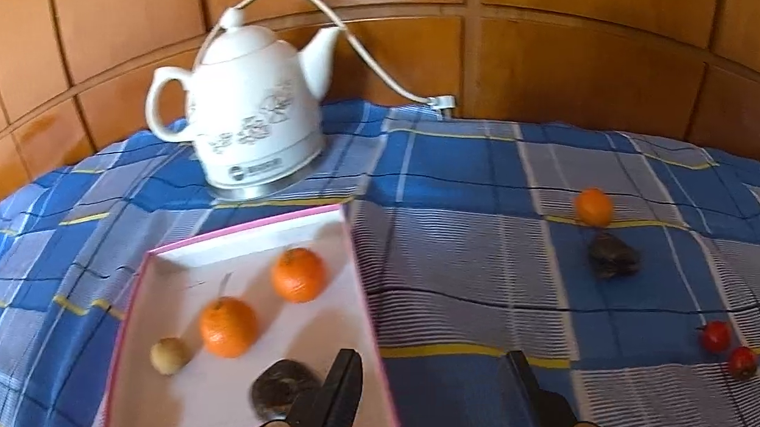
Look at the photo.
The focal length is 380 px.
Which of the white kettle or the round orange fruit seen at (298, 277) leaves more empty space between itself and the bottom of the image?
The white kettle.
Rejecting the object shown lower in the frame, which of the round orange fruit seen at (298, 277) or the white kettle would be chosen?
The white kettle.
